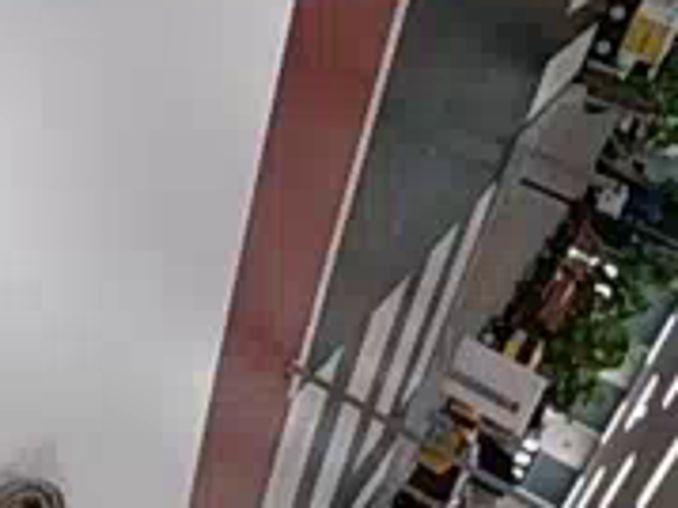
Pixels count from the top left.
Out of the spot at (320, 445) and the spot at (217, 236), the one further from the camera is the spot at (320, 445).
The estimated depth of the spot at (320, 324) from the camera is 3.97 m.
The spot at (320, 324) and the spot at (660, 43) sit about 6.01 m from each other.
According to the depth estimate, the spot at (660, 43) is 8.33 m from the camera.
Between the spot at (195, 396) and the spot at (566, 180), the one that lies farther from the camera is the spot at (566, 180).
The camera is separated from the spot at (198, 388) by 0.68 m.
